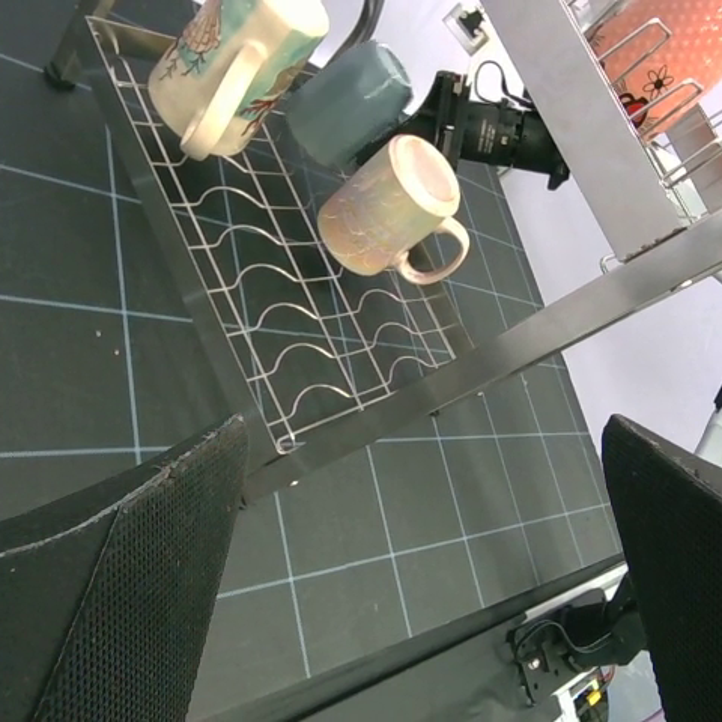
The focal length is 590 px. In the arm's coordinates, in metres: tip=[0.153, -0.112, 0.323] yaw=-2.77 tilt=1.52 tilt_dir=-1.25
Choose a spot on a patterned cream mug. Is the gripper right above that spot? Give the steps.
Patterned cream mug: pixel (233, 68)
Where the gripper would land: (43, 632)
Error right in the image ≈ -0.041 m, after correcting for the viewing angle (in raw pixels, the point is right of the landing spot)
Error up in the image ≈ 0.358 m
Image right, in the arm's axes = (cos(yaw), sin(yaw)) = (cos(-2.77), sin(-2.77)) = (-0.932, -0.363)
Image up, in the arm's axes = (-sin(yaw), cos(yaw)) = (0.363, -0.932)
Move = error right * image right + error up * image up = -0.041 * (-0.932, -0.363) + 0.358 * (0.363, -0.932) = (0.168, -0.319) m
Target = tip + move = (0.153, -0.112) + (0.168, -0.319) = (0.321, -0.431) m
Length of the move = sqrt(0.168^2 + (-0.319)^2) = 0.361 m
Lined up (within 0.02 m)? 0.361 >= 0.02, so no
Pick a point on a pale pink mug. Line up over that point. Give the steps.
Pale pink mug: pixel (391, 203)
Where the gripper would land: (43, 632)
Error right in the image ≈ 0.114 m
Error up in the image ≈ 0.338 m
Image right, in the arm's axes = (cos(yaw), sin(yaw)) = (cos(-2.77), sin(-2.77)) = (-0.932, -0.363)
Image up, in the arm's axes = (-sin(yaw), cos(yaw)) = (0.363, -0.932)
Move = error right * image right + error up * image up = 0.114 * (-0.932, -0.363) + 0.338 * (0.363, -0.932) = (0.016, -0.356) m
Target = tip + move = (0.153, -0.112) + (0.016, -0.356) = (0.169, -0.468) m
Length of the move = sqrt(0.016^2 + (-0.356)^2) = 0.356 m
Lined up before the move (within 0.02 m)? 0.356 >= 0.02, so no
